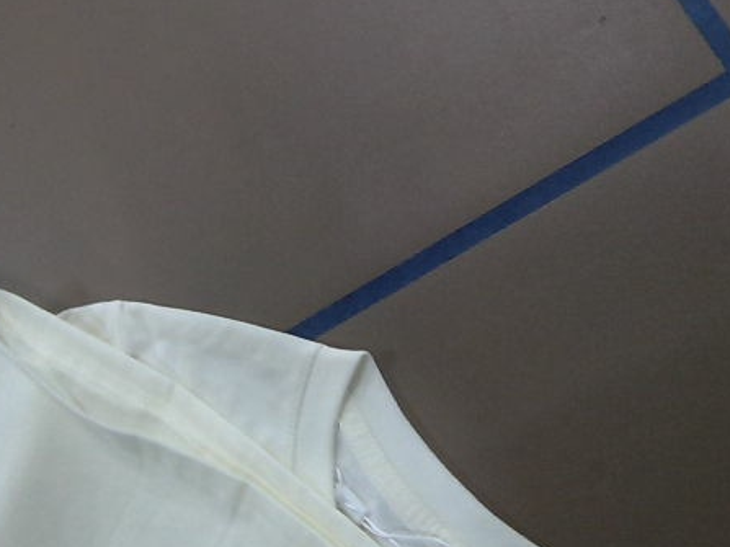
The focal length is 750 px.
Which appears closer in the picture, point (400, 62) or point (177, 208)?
point (400, 62)

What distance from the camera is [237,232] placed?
366 mm

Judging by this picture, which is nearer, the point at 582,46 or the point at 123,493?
the point at 582,46

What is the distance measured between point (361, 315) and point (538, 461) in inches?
3.82

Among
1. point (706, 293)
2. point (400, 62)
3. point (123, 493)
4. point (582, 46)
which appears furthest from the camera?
point (123, 493)

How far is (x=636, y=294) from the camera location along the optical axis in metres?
0.30

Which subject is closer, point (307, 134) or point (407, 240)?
point (407, 240)

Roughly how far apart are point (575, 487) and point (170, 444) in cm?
18.4

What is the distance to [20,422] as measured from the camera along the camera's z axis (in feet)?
1.31

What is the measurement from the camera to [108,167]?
0.40 metres

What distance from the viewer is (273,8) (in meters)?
0.37

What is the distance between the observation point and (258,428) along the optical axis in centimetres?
34.4

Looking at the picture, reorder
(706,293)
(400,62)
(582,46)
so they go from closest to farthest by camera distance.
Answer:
(706,293)
(582,46)
(400,62)

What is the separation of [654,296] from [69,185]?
29.9cm

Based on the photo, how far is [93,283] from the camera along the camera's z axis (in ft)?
1.29

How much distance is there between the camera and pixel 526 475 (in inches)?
12.08

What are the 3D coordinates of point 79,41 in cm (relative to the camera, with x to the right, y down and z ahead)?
(-15.6, -12.7, 41.5)

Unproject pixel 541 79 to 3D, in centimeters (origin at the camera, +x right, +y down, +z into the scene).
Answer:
(7.6, -8.4, 31.9)

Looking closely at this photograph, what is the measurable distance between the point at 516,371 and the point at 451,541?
74mm

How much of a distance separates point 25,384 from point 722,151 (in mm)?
351

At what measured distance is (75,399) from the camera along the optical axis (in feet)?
1.27

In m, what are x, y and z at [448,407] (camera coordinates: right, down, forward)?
(0.035, 0.057, 0.321)

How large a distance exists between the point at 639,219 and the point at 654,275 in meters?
0.02
